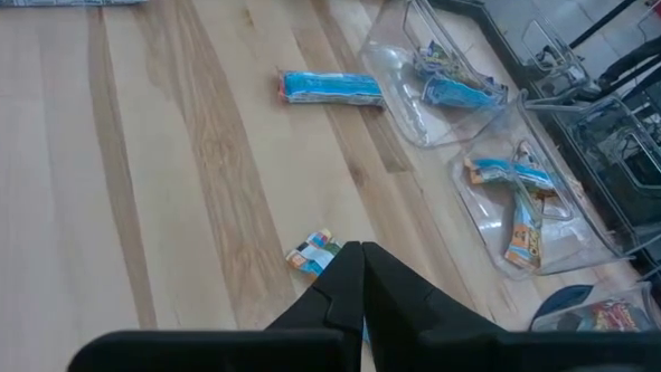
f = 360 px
Input: What's the depth of the loose blue bar at pixel x=331, y=87 in this frame?
A: 22.8 cm B: 35.6 cm C: 9.3 cm D: 14.6 cm
Output: B
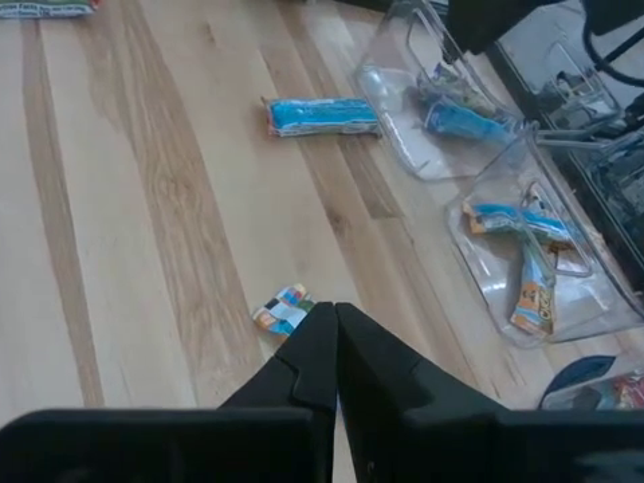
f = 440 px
Input: What's the depth of the blue bar at pixel x=322, y=117 in this frame?
A: 7.6 cm B: 36.8 cm C: 16.8 cm
Output: B
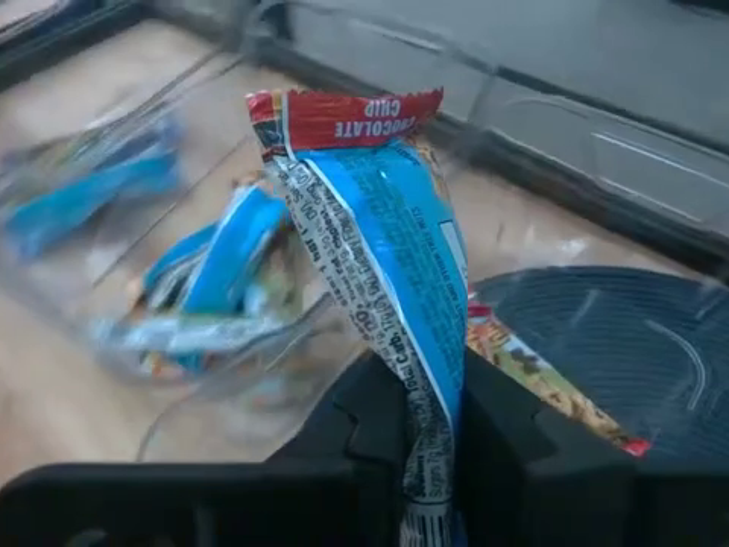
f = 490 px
Input: What's the depth of the granola bar at pixel x=371, y=228 in this frame?
A: 8.5 cm B: 13.7 cm C: 5.2 cm D: 22.2 cm
Output: A
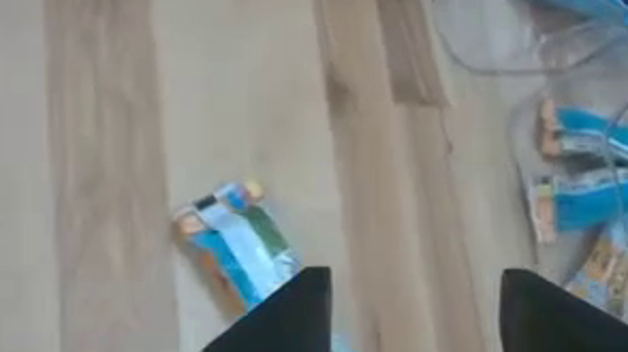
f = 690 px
Input: What's the depth of the surface at x=43, y=229 in this frame?
A: 47.8 cm B: 27.1 cm C: 84.2 cm D: 15.4 cm
Output: B
